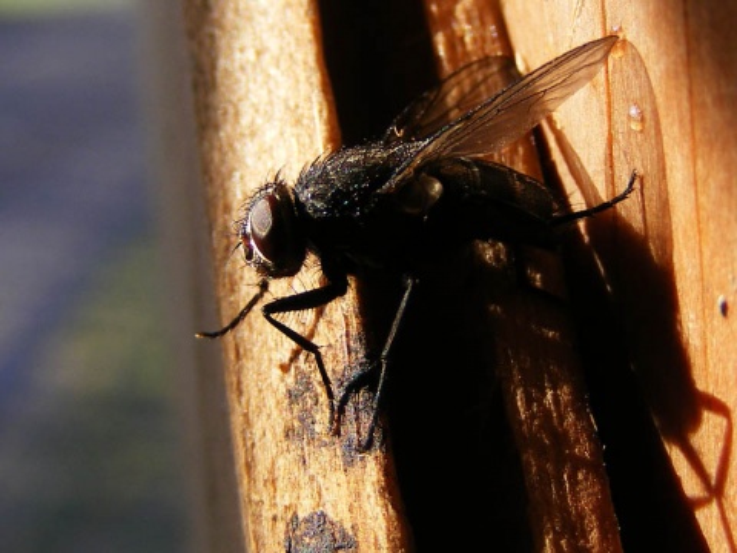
The fly sits 3.9 centimeters from the camera.
The distance from the camera to the spot at (722, 347) is 3.1 centimeters.
In this image, the depth of the spot at (228, 46) is roughly 3.9 centimeters.
The distance between the lens and the spot at (734, 297) is 3.0 centimeters.
In this image, the depth of the spot at (679, 307) is roughly 3.2 centimeters.
The 3D distance between the spot at (722, 347) and the fly at (413, 197) comes to 1.1 centimeters.
